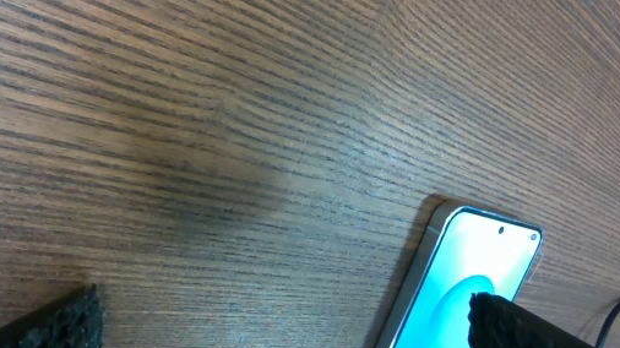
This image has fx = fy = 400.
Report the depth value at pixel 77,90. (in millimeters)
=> 80
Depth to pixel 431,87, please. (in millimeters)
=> 132
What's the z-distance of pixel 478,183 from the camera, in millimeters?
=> 160
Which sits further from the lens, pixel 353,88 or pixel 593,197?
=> pixel 593,197
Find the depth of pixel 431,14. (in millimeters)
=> 122
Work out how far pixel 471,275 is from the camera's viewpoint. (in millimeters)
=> 162
